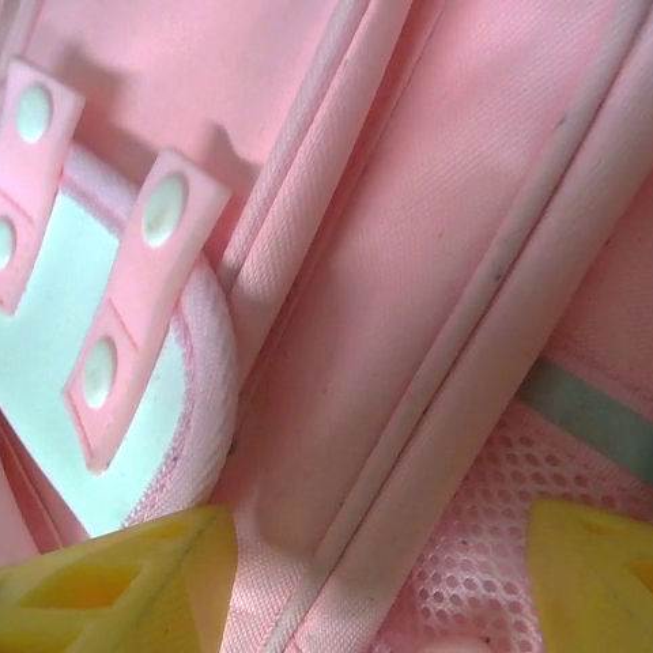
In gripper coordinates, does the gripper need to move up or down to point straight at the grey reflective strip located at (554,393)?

up

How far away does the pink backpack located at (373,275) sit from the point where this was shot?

91 millimeters

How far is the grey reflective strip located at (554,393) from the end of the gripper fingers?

38 millimeters

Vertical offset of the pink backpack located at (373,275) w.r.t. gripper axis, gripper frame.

40 millimeters up

